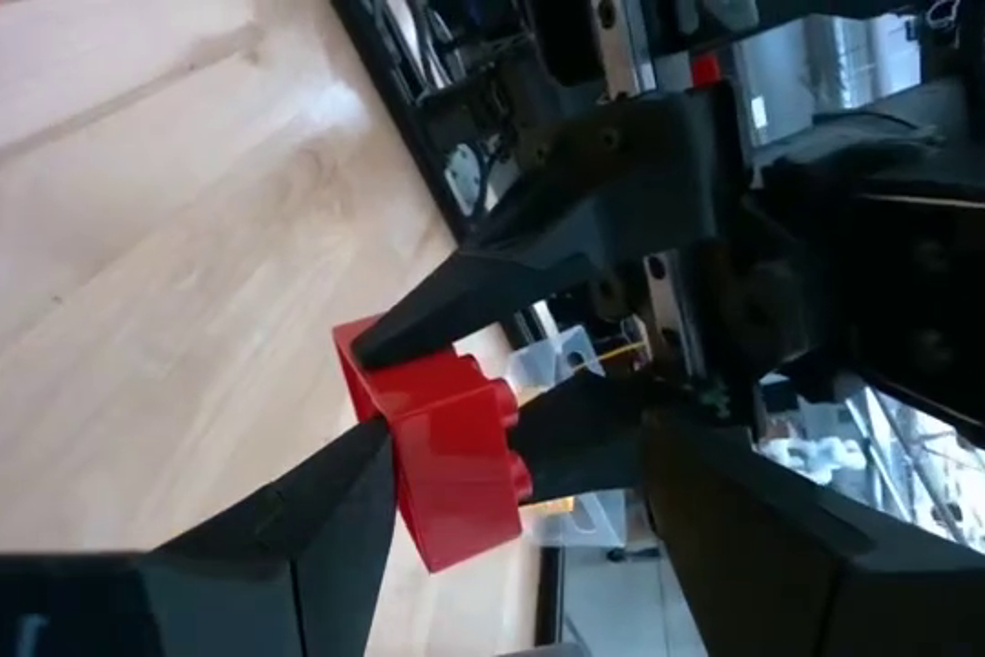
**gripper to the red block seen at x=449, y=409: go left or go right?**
Confirmed: left.

